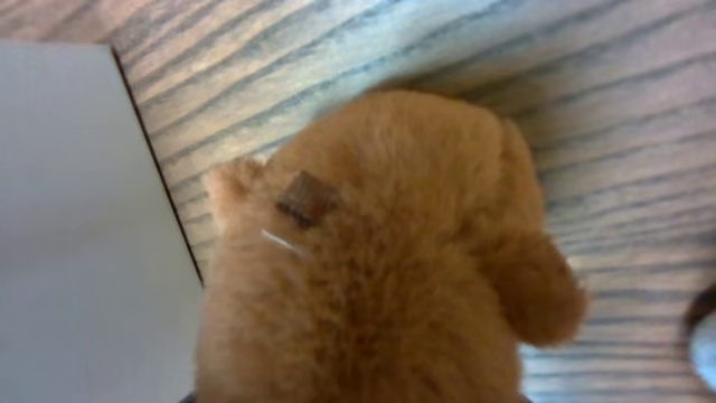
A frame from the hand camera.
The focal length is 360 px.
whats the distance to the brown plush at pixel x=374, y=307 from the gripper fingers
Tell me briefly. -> Measured from the fingertips, the brown plush at pixel x=374, y=307 is 3.9cm away.
